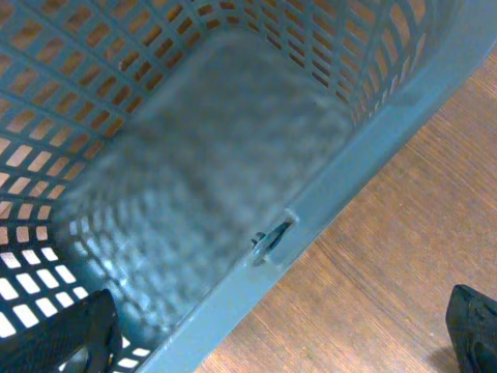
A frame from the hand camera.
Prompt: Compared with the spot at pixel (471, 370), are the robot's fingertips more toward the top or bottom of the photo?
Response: Top

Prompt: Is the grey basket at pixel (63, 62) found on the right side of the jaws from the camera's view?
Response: No

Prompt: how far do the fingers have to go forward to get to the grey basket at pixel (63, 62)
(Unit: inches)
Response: 9.5in

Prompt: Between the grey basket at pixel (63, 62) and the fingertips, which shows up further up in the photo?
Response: The grey basket at pixel (63, 62)

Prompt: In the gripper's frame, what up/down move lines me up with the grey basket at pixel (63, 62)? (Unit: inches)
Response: Up by 1.6in

